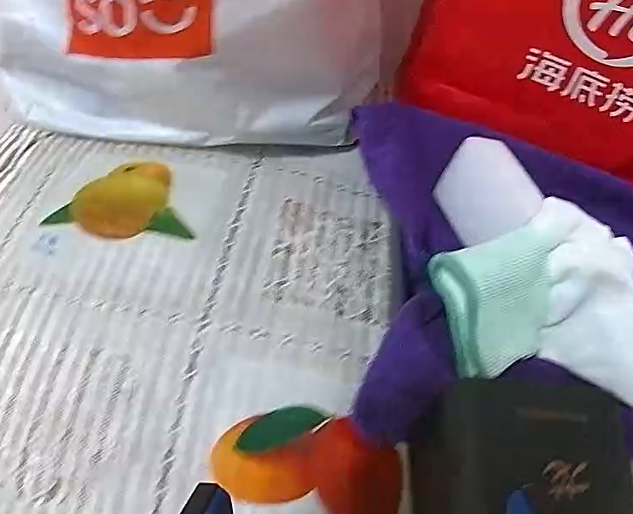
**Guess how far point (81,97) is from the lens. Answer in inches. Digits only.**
11.5

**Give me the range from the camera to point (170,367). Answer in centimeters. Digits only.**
22.7

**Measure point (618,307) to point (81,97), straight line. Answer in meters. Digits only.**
0.327

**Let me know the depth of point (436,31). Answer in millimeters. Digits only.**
322

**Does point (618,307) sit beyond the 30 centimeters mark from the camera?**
No.

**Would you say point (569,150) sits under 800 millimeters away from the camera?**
Yes.

